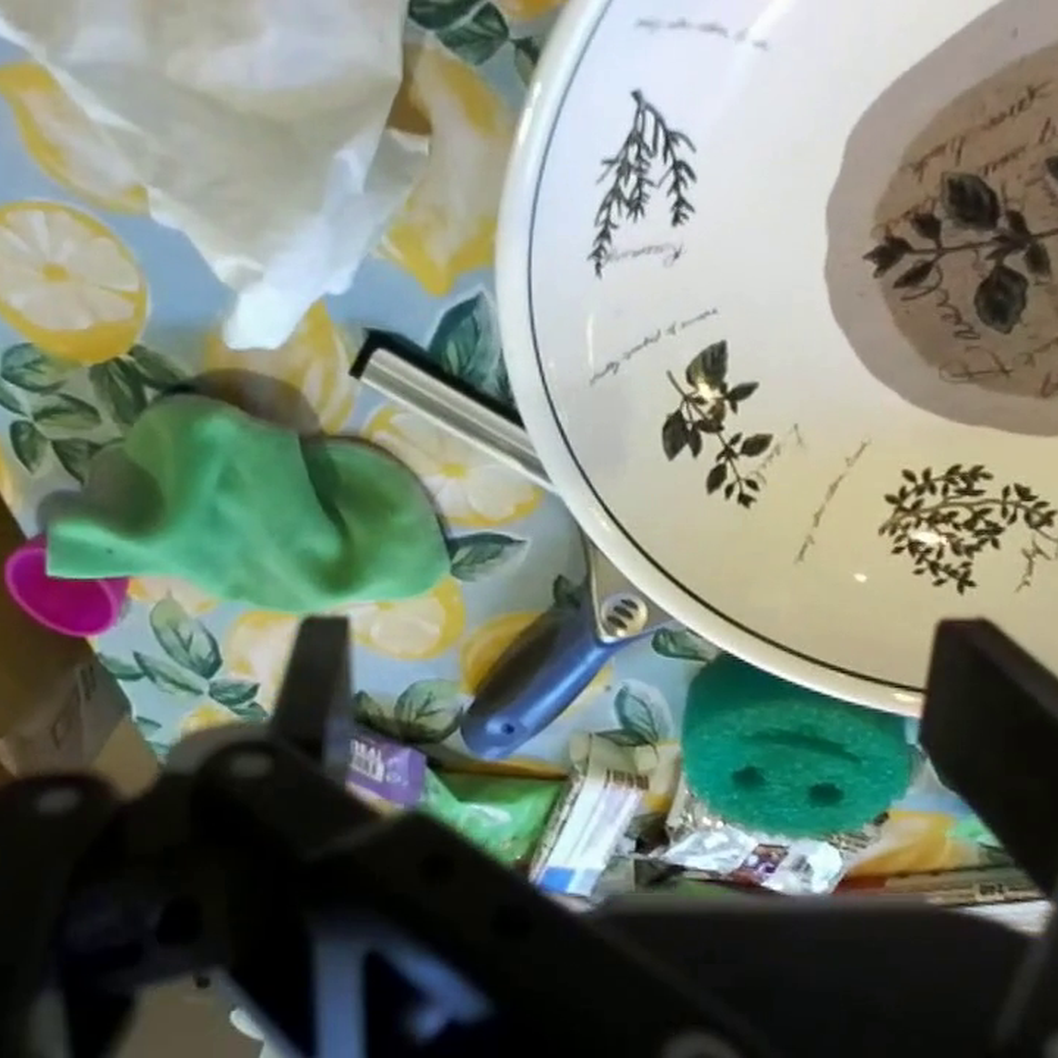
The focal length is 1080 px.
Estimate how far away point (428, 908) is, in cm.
8.5
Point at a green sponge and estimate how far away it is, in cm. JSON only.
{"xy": [791, 741], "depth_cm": 46.8}
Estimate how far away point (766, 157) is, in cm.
33.5
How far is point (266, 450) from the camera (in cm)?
45.0
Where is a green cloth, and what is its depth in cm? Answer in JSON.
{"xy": [256, 507], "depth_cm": 46.7}
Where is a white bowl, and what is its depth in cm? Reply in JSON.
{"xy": [748, 222], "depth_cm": 34.9}
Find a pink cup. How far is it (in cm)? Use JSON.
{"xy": [65, 592], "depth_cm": 54.3}
